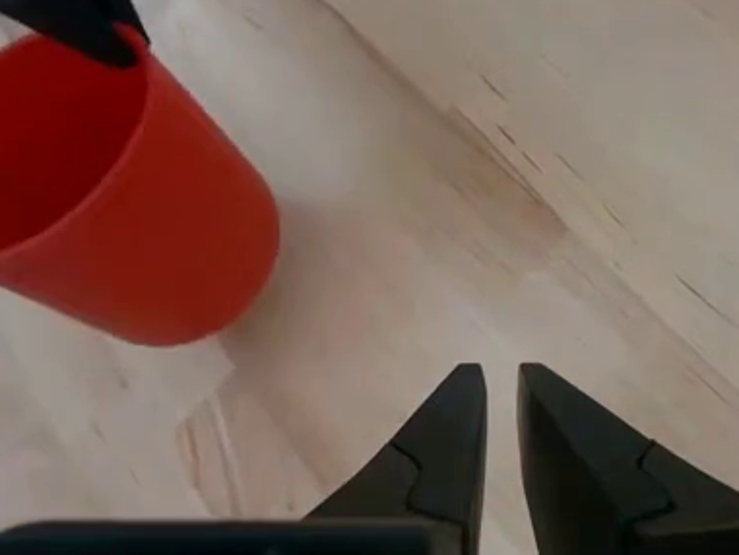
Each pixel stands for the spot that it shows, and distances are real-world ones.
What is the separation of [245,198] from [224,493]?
12.3 cm

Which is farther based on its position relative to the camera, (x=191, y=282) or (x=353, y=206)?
(x=353, y=206)

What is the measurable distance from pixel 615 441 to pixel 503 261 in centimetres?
16.9

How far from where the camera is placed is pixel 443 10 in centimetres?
27.3

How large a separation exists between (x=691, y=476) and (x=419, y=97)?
0.743ft

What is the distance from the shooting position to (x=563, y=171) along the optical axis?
23.5 cm

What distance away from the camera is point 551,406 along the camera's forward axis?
0.086 meters

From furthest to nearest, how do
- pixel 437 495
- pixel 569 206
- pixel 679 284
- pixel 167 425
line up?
pixel 167 425, pixel 569 206, pixel 679 284, pixel 437 495

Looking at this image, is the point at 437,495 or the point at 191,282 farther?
the point at 191,282

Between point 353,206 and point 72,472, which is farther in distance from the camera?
point 72,472

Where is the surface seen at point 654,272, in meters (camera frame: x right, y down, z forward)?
(0.101, -0.002, 0.214)

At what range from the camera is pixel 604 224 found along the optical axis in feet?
0.737

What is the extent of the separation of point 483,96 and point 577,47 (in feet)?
0.135

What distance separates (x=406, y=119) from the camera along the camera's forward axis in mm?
269

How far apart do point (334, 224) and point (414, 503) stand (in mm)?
217

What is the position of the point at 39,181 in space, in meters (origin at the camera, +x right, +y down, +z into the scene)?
(-0.116, -0.034, 0.242)

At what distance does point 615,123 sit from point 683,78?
2.9 centimetres

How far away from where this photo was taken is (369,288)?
0.855ft

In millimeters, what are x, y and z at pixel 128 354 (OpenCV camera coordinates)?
(-109, 35, 307)

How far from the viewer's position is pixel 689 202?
0.213 meters

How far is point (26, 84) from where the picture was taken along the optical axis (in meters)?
0.226

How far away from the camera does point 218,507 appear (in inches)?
10.62

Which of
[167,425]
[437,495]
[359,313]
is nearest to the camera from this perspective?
[437,495]
